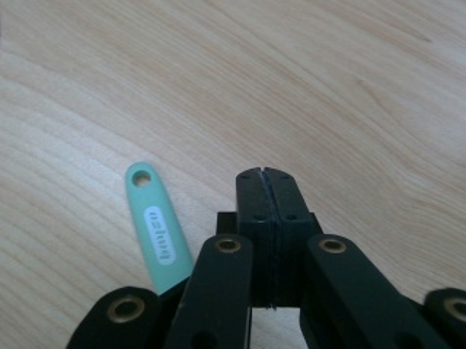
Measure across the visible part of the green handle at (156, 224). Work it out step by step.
Real size ~ 1.7 cm
Edge pixels: (137, 232), (176, 218)
Size in pixels = sqrt((176 - 137)**2 + (232 - 218)**2) = 41 px
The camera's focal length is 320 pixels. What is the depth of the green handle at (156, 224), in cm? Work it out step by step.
Distance from the camera = focal length * real size / size in pixels = 320 * 1.7 / 41 = 13.3 cm
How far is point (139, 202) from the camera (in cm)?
13.7
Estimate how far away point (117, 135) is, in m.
0.150
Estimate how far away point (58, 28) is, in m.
0.168
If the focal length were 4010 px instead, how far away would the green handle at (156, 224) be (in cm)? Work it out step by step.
Distance from the camera = focal length * real size / size in pixels = 4010 * 1.7 / 41 = 166.3 cm
